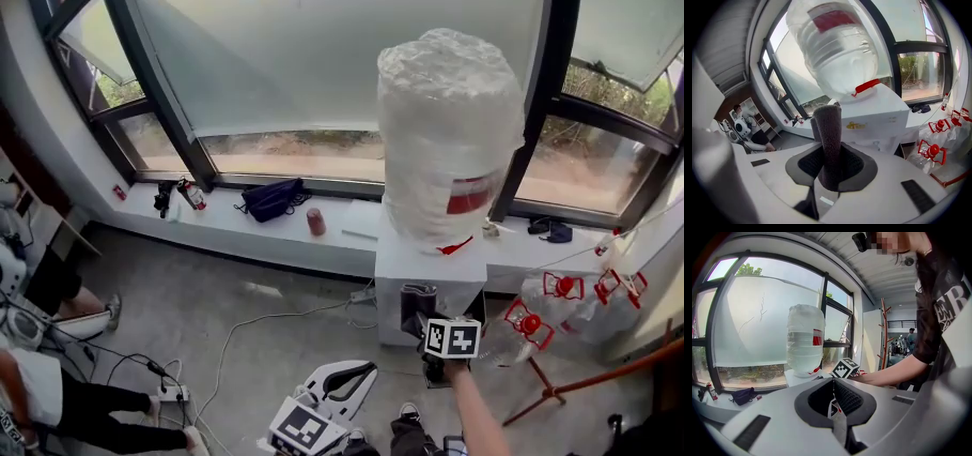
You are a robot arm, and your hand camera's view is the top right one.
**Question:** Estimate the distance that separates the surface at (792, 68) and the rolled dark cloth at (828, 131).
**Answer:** 1349 millimetres.

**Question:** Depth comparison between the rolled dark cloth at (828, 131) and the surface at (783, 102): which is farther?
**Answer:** The surface at (783, 102).

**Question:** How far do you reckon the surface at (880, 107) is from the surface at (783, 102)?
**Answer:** 2364 millimetres.

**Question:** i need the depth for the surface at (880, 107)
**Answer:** 156 millimetres.

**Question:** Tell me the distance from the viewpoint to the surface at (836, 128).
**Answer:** 91 millimetres.

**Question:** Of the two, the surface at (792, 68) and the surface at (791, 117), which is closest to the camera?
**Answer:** The surface at (792, 68).

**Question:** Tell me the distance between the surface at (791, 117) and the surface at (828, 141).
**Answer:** 2431 millimetres.

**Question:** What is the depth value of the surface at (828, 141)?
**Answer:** 87 millimetres.

